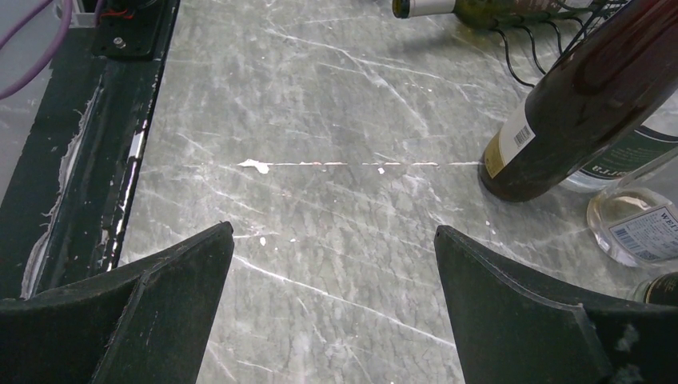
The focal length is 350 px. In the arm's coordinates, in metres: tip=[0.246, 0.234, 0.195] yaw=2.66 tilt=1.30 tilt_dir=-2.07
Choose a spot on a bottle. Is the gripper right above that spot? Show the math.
Bottle: pixel (611, 80)
Going straight down, the gripper lands at: (329, 295)
Offset right in the picture ≈ 0.175 m
Offset up in the picture ≈ 0.108 m
Picture right, in the arm's axes = (cos(yaw), sin(yaw)) = (cos(2.66), sin(2.66)) = (-0.886, 0.463)
Picture up, in the arm's axes = (-sin(yaw), cos(yaw)) = (-0.463, -0.886)
Move = offset right × picture right + offset up × picture up = 0.175 × (-0.886, 0.463) + 0.108 × (-0.463, -0.886) = (-0.205, -0.015) m
Target = tip + move = (0.246, 0.234) + (-0.205, -0.015) = (0.041, 0.219) m
Length of the move = √((-0.205)² + (-0.015)²) = 0.206 m
Lined up (within 0.02 m)? 0.206 ≥ 0.02, so no
